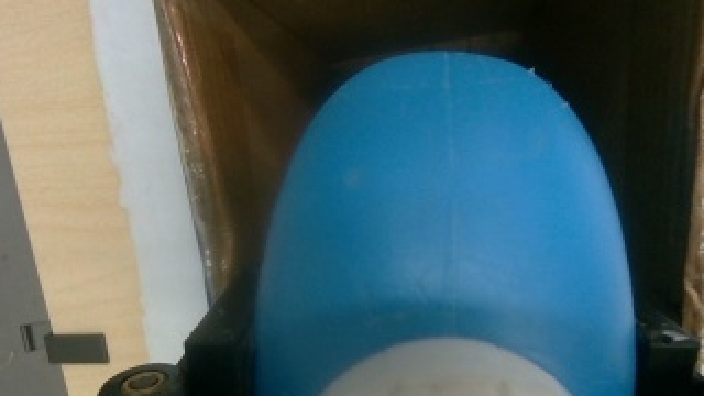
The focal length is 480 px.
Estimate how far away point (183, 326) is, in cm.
28.4
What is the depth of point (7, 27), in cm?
27.4
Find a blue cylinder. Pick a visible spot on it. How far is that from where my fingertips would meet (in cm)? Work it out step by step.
Where the fingertips would meet: at (413, 285), depth ≈ 11.2 cm
Blue cylinder: at (445, 234), depth ≈ 6.9 cm
Ahead = object depth - fingertip depth = 6.9 - 11.2 = -4.3 cm
Right of the fingertips ≈ 0.0 cm
Down from the fingertips ≈ -1.0 cm
Total distance = √(ahead² + right² + down²) = √((-4.3)² + 0.0² + (-1.0)²) = 4.4 cm
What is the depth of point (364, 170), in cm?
7.3
